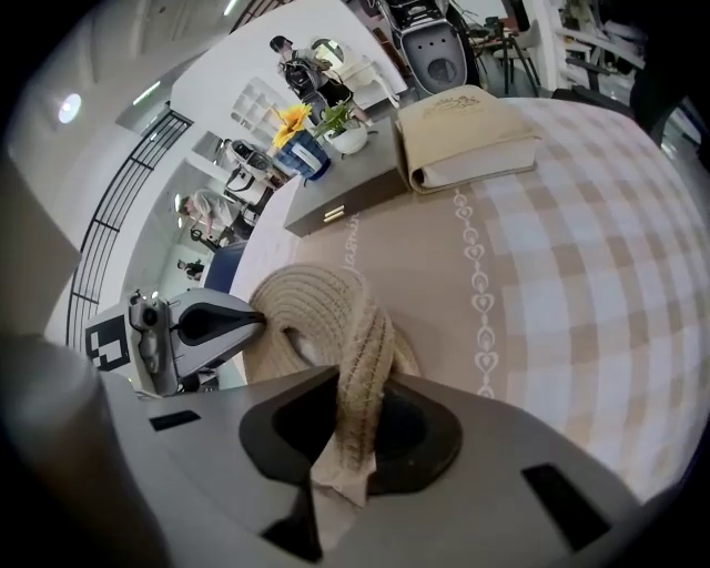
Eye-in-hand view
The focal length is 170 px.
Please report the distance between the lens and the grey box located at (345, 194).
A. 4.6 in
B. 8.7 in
B
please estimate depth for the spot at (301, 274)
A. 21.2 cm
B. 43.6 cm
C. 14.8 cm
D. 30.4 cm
C
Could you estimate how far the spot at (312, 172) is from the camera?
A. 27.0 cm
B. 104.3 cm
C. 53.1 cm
A
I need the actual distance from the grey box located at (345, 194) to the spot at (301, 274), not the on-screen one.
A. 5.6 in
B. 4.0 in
A
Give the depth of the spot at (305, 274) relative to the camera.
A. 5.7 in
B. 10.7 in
A
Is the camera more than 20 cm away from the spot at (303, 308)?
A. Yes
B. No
B
